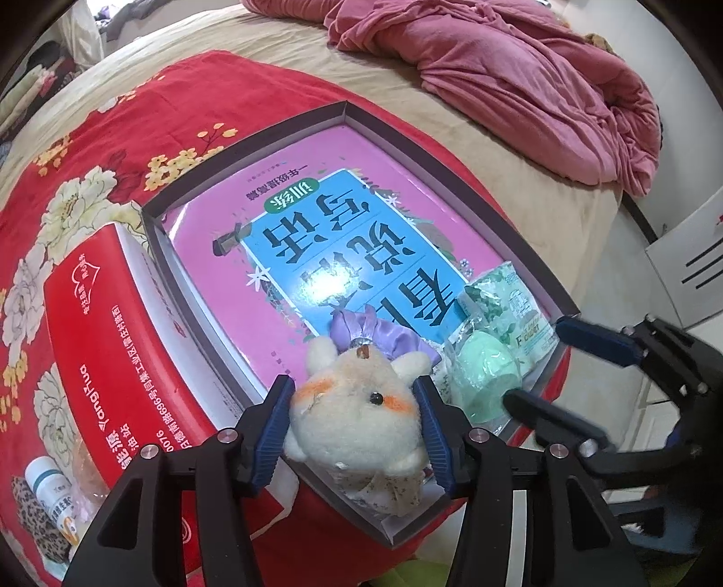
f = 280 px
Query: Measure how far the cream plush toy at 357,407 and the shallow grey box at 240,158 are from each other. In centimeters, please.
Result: About 23.1 cm.
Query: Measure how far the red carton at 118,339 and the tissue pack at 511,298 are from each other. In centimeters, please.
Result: About 22.7 cm.
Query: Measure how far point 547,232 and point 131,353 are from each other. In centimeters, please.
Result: About 36.7 cm.
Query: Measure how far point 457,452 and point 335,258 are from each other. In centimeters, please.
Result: About 15.8 cm.
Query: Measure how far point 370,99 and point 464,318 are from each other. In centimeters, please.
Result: About 31.2 cm.
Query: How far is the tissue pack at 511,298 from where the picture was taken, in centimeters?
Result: It's about 17.1 cm away.
